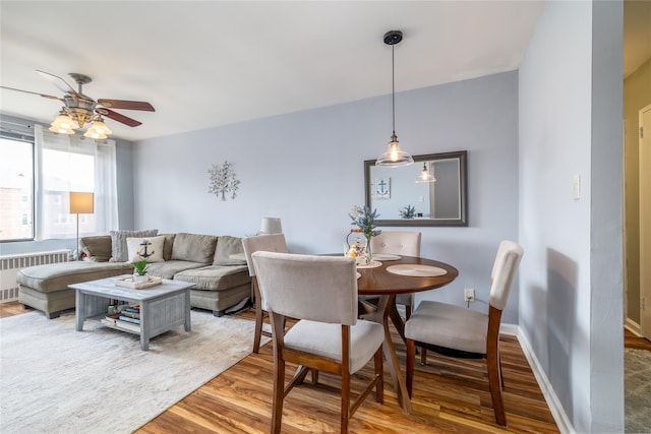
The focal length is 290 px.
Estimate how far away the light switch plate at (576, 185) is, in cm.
132.3
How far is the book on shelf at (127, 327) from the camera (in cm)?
251.6
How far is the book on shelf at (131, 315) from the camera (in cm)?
254.3
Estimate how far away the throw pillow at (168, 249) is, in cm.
423.0
